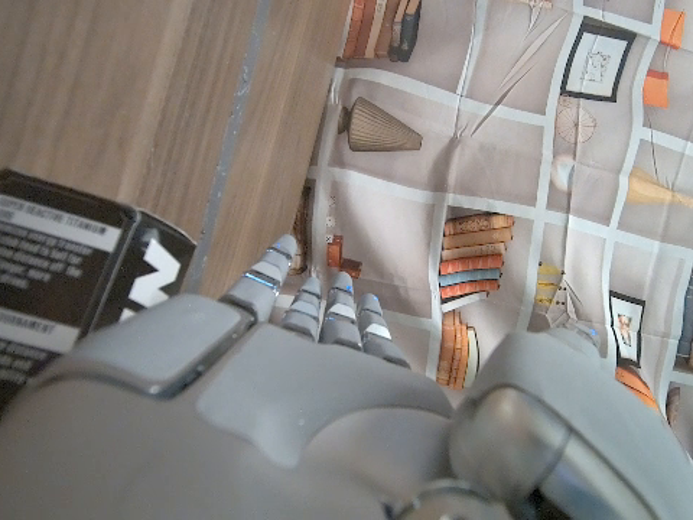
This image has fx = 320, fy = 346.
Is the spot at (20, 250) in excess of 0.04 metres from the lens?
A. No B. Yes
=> B.
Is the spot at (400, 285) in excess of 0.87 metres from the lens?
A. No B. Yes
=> A.
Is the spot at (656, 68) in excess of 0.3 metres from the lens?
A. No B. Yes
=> B.
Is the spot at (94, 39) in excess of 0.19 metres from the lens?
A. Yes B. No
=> B.
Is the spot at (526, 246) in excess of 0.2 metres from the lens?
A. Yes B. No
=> A.
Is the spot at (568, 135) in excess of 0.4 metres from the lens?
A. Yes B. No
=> A.
